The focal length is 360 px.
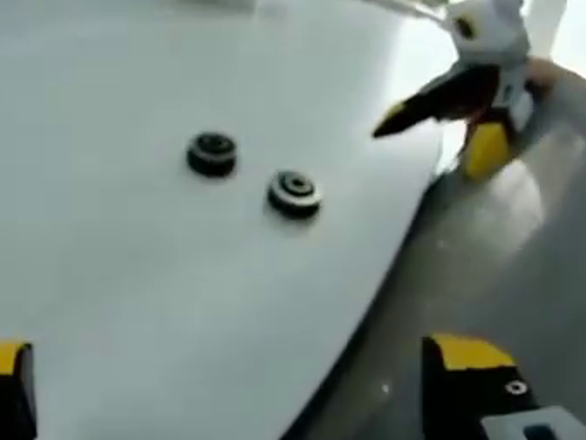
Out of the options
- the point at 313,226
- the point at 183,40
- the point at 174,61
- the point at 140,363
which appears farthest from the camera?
the point at 183,40

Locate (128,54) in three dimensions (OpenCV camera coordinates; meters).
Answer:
(-0.230, -0.236, 0.444)

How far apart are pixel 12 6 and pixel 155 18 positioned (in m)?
0.389

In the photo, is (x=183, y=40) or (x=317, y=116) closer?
(x=317, y=116)

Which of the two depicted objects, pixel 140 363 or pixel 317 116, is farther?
pixel 317 116

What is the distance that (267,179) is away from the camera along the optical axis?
31.1cm

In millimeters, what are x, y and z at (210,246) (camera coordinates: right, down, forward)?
(-55, 18, 241)

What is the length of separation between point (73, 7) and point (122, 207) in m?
0.662

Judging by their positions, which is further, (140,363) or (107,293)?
(107,293)

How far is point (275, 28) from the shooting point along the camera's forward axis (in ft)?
2.370

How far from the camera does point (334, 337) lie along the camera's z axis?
0.217 metres

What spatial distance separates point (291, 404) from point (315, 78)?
18.51 inches

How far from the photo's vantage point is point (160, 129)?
32.4 cm

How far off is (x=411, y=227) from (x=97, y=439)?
1.012 ft

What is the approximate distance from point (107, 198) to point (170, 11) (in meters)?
0.623

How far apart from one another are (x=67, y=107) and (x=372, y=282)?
33.1 cm

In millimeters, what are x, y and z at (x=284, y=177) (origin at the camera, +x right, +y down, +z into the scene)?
(-7, -33, 288)

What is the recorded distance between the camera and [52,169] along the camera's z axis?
0.800 feet

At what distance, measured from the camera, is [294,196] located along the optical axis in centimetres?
27.6

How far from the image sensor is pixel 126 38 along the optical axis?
49.2 centimetres

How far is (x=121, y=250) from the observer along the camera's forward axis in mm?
215

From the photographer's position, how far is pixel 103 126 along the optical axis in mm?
304

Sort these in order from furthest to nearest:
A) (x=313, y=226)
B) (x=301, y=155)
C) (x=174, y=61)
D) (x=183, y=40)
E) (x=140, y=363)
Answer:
1. (x=183, y=40)
2. (x=174, y=61)
3. (x=301, y=155)
4. (x=313, y=226)
5. (x=140, y=363)
